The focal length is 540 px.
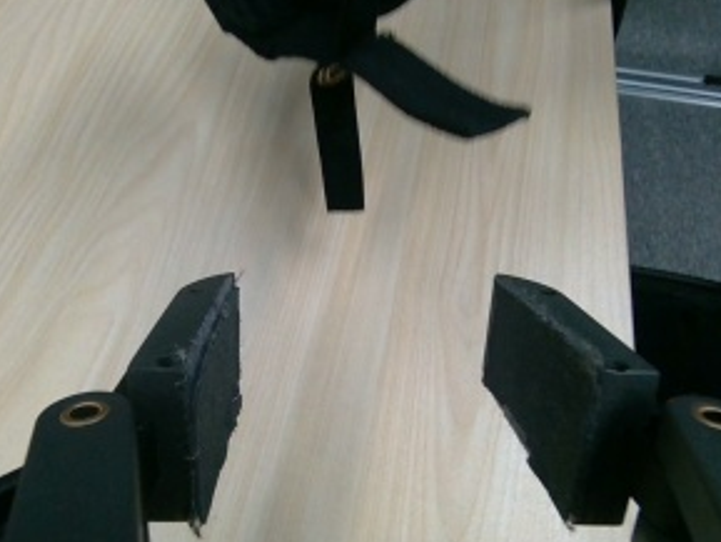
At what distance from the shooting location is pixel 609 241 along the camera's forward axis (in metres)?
0.27

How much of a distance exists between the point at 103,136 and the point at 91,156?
0.052ft

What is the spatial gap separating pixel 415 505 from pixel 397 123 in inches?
7.97

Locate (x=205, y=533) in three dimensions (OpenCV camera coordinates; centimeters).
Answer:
(-5.8, 9.9, 19.7)

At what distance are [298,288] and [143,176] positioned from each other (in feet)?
0.37

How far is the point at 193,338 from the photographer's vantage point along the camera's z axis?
79mm

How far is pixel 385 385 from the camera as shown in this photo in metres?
0.23

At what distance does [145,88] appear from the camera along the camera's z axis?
322 mm

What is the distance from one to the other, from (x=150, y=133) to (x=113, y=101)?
1.52 inches

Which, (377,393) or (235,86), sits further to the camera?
(235,86)

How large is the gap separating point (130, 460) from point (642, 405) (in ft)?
0.21

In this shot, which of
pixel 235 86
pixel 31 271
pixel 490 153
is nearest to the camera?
pixel 31 271

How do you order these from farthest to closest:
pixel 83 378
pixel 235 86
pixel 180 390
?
pixel 235 86
pixel 83 378
pixel 180 390

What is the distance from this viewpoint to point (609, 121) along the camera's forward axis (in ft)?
1.04

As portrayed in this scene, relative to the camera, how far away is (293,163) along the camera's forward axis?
29.4 centimetres

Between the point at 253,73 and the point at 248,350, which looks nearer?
the point at 248,350

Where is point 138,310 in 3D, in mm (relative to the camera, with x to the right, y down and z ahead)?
(-104, 19, 244)

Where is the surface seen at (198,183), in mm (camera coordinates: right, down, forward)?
(-87, -47, 285)

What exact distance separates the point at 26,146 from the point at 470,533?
301 millimetres

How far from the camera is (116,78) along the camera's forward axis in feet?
1.07

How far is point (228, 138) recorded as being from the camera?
0.991 feet

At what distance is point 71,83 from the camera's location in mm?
323
